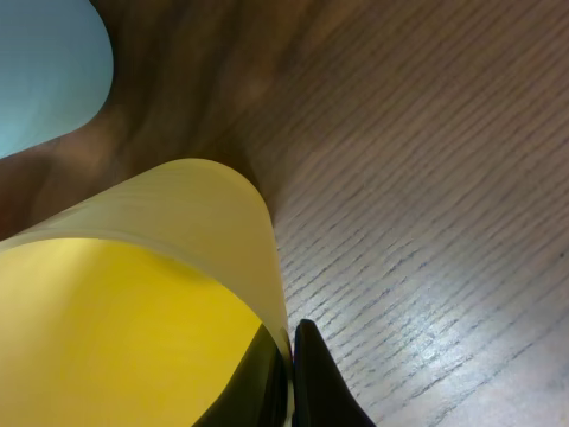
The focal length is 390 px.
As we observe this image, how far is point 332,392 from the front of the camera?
0.07m

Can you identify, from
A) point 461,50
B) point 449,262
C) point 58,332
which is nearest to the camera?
point 58,332

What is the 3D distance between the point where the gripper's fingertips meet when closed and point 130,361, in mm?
59

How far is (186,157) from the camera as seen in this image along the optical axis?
0.15 meters

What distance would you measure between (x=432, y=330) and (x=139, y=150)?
143 mm

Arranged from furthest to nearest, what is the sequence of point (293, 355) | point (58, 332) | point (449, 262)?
point (449, 262) → point (58, 332) → point (293, 355)

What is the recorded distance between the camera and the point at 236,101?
14.4 centimetres

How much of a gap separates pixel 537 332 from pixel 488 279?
33 millimetres

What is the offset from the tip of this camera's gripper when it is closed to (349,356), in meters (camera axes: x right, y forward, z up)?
(0.029, 0.077, -0.029)

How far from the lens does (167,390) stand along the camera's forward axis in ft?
0.40

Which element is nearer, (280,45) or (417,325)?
(280,45)

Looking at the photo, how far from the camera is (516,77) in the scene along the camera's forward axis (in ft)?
0.44

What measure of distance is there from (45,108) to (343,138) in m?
0.10

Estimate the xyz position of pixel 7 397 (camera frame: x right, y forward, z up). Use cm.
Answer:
(-7.0, 9.6, -4.6)

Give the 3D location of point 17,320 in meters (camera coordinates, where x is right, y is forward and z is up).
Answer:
(-0.071, 0.101, -0.028)

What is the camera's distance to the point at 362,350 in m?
0.17

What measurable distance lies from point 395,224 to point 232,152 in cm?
7.0

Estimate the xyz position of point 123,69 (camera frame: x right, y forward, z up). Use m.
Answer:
(-0.061, 0.145, 0.055)

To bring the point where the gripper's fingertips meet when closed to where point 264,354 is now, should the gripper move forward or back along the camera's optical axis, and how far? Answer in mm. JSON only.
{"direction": "back", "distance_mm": 17}

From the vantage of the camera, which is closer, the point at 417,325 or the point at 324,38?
the point at 324,38

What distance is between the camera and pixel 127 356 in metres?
0.12

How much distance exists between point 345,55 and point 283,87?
0.081 feet

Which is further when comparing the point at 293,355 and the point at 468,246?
the point at 468,246

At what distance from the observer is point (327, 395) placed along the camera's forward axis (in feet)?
0.21

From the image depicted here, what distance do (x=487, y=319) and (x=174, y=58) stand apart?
0.535ft

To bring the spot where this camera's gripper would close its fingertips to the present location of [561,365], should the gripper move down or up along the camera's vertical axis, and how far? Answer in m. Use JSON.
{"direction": "down", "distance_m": 0.031}

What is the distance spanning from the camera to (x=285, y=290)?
0.541ft
